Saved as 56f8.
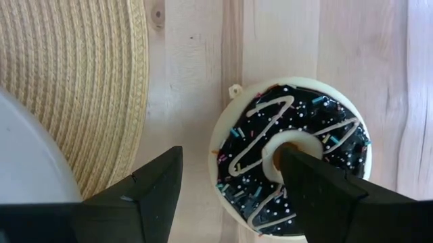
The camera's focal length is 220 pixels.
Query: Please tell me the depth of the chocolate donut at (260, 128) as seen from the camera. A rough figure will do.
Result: 10 cm
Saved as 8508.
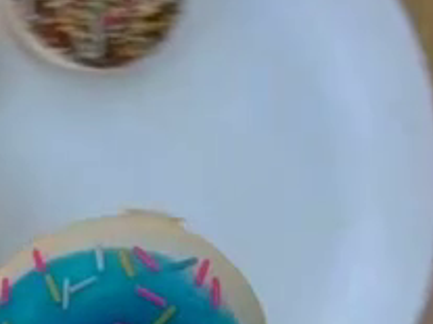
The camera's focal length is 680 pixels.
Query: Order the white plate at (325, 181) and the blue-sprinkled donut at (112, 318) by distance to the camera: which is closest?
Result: The blue-sprinkled donut
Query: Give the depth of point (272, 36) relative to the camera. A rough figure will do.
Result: 19 cm
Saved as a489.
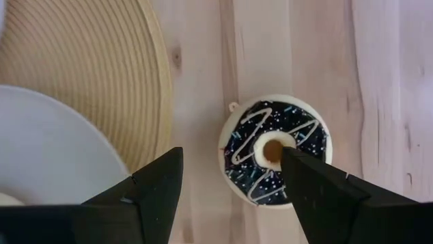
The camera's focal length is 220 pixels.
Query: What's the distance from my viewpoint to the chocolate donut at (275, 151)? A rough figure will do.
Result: 16 cm
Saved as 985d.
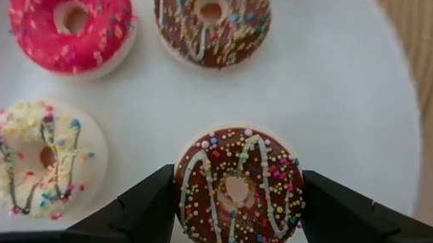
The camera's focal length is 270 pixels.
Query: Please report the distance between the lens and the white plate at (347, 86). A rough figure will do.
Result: 11 cm
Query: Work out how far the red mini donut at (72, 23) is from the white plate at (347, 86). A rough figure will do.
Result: 11 cm
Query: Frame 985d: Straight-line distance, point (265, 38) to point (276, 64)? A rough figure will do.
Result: 1 cm
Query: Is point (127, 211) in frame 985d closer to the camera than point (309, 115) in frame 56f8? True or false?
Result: True
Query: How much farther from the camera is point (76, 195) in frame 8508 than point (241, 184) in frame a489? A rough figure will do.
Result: 3 cm
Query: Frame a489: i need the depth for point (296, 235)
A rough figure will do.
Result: 18 cm
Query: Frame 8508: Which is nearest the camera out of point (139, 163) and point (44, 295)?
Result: Point (44, 295)
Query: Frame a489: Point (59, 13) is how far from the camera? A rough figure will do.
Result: 18 cm
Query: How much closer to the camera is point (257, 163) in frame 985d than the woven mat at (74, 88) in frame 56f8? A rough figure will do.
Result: 3 cm
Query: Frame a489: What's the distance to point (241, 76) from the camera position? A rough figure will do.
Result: 18 cm
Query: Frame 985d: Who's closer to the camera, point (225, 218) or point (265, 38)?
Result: Point (225, 218)
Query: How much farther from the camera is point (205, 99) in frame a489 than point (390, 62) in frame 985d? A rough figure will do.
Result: 8 cm
